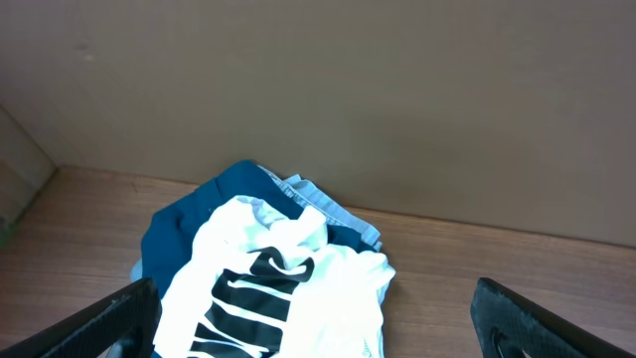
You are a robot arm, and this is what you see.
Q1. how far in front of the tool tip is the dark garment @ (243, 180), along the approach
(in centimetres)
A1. 30.7 cm

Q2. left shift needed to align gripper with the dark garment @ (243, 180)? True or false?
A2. True

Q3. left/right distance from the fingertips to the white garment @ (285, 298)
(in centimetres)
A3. 3.4 cm left

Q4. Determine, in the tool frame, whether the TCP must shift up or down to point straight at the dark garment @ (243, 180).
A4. Down

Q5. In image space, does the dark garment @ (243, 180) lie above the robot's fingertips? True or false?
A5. True

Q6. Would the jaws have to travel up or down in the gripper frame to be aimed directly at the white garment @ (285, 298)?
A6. Down

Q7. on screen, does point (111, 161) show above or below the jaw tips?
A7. Above

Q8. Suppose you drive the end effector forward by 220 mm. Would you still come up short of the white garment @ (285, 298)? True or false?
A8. False

